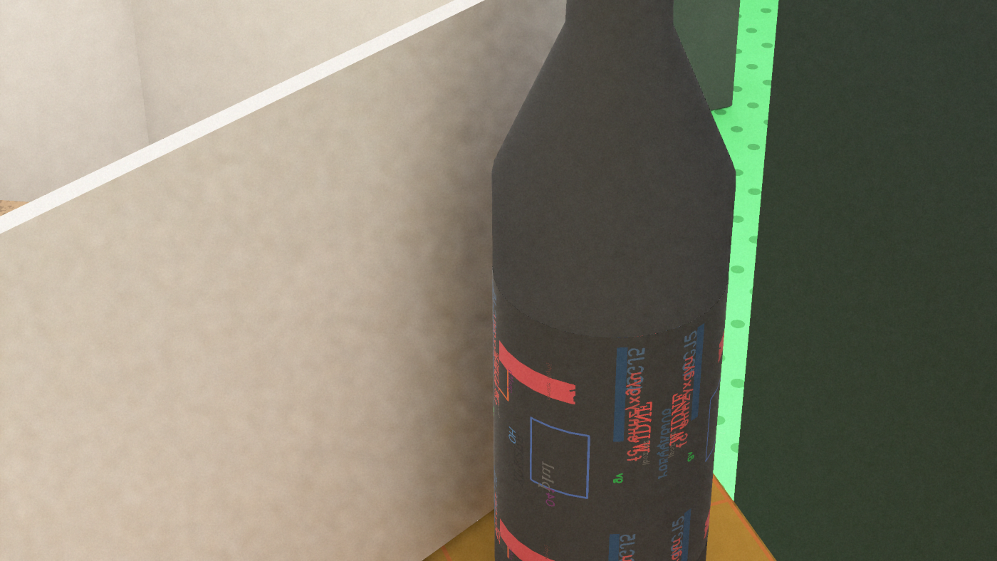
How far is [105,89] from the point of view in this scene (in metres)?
0.84

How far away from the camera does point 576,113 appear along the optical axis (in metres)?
0.55

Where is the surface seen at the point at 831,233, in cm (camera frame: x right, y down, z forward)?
(21.4, -3.0, 120.9)

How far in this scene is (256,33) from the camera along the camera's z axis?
76.9 centimetres

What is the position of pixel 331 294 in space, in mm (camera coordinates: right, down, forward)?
(-54, 4, 605)

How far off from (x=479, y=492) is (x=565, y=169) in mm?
202

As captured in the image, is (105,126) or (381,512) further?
(105,126)

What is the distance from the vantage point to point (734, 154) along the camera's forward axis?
2.18 metres

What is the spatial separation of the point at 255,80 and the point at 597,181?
0.896ft

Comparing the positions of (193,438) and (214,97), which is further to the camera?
(214,97)

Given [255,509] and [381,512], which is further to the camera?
[381,512]

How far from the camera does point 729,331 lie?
1896mm

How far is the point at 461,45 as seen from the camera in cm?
60.4

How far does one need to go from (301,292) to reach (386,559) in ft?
0.46

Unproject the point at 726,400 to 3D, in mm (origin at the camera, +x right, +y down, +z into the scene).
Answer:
(219, 115, 1805)

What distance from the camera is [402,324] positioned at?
0.64 m

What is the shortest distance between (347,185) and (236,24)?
0.21m

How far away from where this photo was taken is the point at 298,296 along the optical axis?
59.3 cm

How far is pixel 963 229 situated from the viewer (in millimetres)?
1057

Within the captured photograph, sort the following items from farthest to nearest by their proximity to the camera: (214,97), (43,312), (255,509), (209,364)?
(214,97)
(255,509)
(209,364)
(43,312)

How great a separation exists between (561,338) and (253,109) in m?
0.12

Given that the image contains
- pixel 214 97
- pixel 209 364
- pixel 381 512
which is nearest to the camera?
pixel 209 364

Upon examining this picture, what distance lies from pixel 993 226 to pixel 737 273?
95.3 cm
